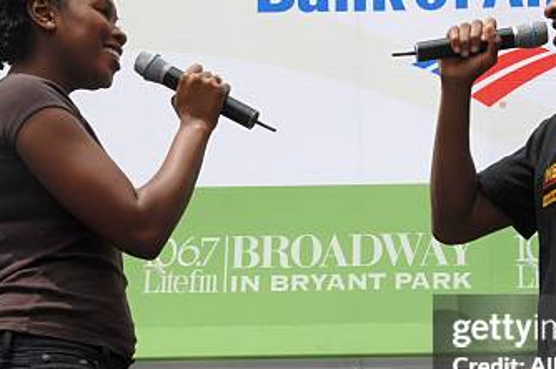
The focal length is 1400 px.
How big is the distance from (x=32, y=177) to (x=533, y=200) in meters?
0.74

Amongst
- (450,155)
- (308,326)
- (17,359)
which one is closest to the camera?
(17,359)

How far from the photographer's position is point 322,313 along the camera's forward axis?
4.37m

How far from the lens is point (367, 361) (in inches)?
172

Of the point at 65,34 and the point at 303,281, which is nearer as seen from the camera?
the point at 65,34

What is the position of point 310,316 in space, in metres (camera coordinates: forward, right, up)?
(4.37, 0.10, -0.41)

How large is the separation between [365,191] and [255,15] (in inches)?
28.1

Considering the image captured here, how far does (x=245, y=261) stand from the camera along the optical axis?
14.6ft

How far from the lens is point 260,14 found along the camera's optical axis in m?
4.70

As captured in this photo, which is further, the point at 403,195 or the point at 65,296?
the point at 403,195

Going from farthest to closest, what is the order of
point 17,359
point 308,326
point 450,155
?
1. point 308,326
2. point 450,155
3. point 17,359

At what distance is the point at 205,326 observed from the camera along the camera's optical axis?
4.42 m

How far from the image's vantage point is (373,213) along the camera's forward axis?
446cm

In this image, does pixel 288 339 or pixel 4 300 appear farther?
pixel 288 339

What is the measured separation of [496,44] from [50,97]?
649 mm

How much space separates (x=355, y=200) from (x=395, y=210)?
0.13m

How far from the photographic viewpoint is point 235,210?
4.52 m

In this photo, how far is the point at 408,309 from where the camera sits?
433cm

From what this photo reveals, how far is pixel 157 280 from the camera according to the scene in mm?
4487

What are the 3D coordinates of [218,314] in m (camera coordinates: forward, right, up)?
(4.40, -0.19, -0.41)

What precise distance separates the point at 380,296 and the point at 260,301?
1.24 ft

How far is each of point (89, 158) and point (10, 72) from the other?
0.91 ft

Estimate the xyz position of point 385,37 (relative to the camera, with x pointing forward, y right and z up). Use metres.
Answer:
(4.61, 0.35, 0.48)
